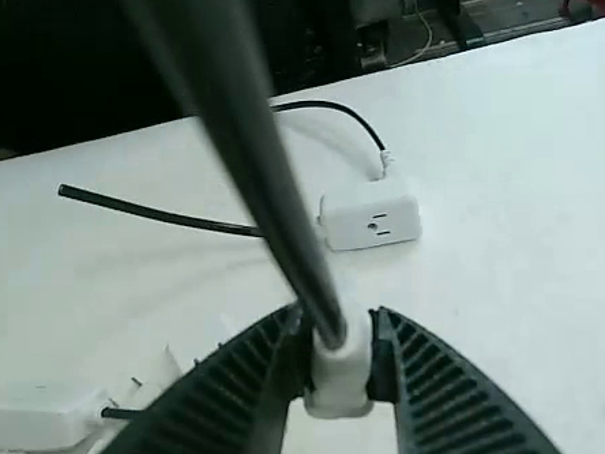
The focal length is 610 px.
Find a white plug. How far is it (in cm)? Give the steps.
Location: (27, 416)
Edge pixels: (38, 383), (38, 450)
Size in pixels = 450 - 383 = 67 px
Physical size: about 2.8 cm
Depth = focal length * physical size / size in pixels = 610 * 2.8 / 67 = 25.5 cm
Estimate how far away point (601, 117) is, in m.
0.35
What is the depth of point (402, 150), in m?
0.36
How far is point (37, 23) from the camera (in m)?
0.51
